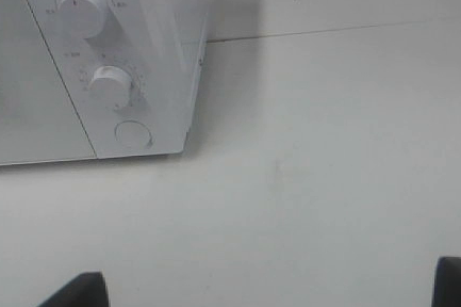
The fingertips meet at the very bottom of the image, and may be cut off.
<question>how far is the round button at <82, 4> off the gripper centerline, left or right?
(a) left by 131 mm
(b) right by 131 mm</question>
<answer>(a)</answer>
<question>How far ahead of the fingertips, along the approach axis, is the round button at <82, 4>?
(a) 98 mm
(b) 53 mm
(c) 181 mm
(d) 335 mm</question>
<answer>(d)</answer>
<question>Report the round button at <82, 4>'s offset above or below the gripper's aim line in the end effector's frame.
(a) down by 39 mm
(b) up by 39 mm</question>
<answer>(b)</answer>
